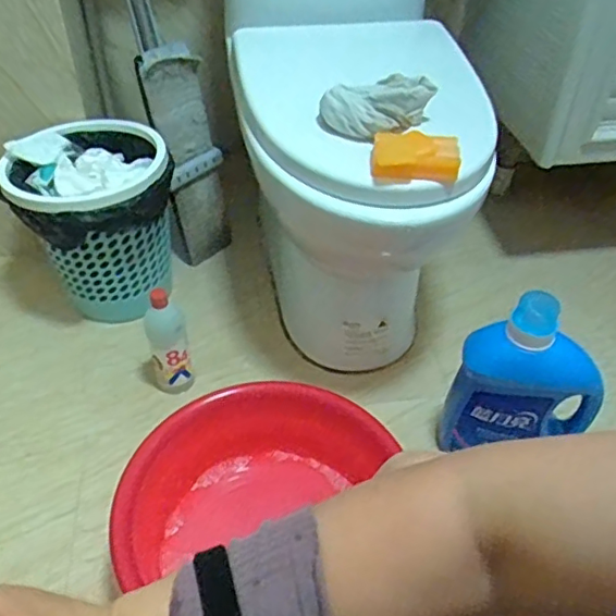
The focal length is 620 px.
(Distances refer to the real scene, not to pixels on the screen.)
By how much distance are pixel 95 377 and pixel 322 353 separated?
387 millimetres

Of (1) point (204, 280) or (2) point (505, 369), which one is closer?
(2) point (505, 369)

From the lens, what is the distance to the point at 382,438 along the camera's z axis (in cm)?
82.0

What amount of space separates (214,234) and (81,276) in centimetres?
30.1

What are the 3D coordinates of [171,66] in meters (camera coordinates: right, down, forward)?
(-0.228, -0.401, 1.032)

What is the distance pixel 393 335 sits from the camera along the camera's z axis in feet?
3.427

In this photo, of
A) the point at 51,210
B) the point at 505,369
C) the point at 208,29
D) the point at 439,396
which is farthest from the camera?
the point at 208,29

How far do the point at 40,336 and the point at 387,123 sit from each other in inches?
28.52

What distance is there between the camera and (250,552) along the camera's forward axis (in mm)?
356

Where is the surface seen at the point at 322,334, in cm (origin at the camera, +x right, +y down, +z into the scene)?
(2.4, 4.4, 102.7)

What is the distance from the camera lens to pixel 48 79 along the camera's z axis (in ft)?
3.396

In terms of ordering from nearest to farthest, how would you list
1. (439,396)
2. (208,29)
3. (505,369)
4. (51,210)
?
(505,369), (51,210), (439,396), (208,29)

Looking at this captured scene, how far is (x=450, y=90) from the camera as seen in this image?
101.7cm

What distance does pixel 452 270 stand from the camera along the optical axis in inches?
47.16

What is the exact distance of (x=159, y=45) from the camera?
3.448 feet

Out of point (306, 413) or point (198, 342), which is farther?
point (198, 342)

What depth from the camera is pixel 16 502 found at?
2.858ft

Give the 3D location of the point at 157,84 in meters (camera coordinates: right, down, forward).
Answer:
(-0.251, -0.373, 1.032)

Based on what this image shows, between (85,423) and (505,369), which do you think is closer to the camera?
(505,369)

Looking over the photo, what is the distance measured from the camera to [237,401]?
2.822 ft

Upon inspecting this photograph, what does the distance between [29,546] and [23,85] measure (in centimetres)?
72.9

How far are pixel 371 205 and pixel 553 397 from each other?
0.343 metres

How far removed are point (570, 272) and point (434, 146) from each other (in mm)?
629
